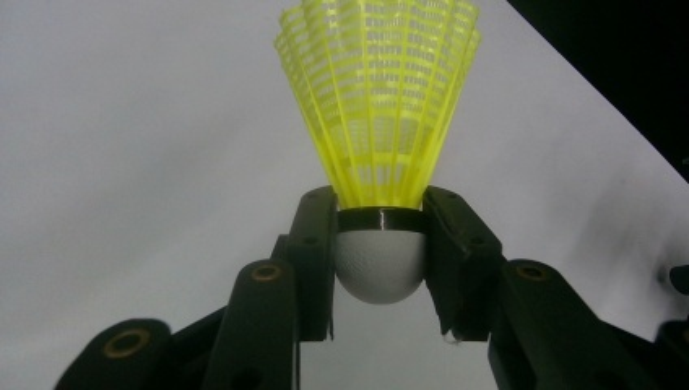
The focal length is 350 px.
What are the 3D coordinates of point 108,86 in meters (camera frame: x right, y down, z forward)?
(-0.147, -0.067, 0.218)

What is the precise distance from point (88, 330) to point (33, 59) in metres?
0.165

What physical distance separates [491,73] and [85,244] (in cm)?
35.2

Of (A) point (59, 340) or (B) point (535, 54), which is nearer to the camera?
(A) point (59, 340)

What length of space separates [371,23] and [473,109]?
0.880 ft

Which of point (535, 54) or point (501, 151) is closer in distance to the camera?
point (501, 151)

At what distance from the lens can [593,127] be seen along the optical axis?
0.361 m

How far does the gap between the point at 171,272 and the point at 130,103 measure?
111 millimetres

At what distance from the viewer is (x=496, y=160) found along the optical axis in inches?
11.84

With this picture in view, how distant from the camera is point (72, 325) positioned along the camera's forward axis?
16.9cm

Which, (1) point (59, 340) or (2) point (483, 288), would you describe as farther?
(1) point (59, 340)

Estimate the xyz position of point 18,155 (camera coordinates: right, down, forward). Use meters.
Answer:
(-0.176, -0.021, 0.189)

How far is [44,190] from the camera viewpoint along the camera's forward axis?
0.612ft

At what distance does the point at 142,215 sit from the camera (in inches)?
7.77

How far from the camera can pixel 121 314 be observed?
0.582 ft

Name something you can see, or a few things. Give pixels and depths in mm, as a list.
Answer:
- white rounded cork (379,260): 88 mm
- skirt (377,98): 78 mm

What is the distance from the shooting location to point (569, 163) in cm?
32.9

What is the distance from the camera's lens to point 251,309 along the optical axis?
0.061m
